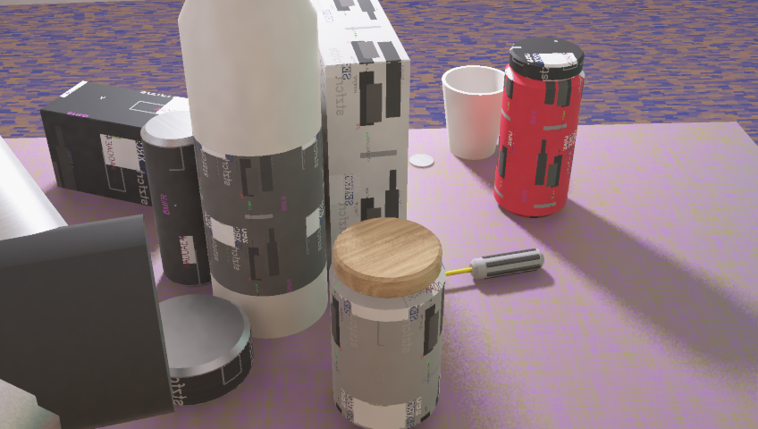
What distance separates the jar located at (538, 126) from the camera, in m? Number only. 0.726
Relative to the camera, is the screwdriver located at (503, 264) nearer than the can located at (206, 347)? No
Distance from the screwdriver located at (503, 264) to the spot at (637, 151), in m? Number only. 0.266
Is the spot at (200, 9) more in the foreground than the spot at (77, 88)? Yes
If you measured from the camera, would the spot at (637, 151) or the spot at (287, 166) be closer? spot at (287, 166)
Tell me the distance between the camera and the spot at (213, 297). Measure in m. Number only. 0.632
At what distance from the camera does the spot at (137, 319) appear, in m? Number only. 0.363
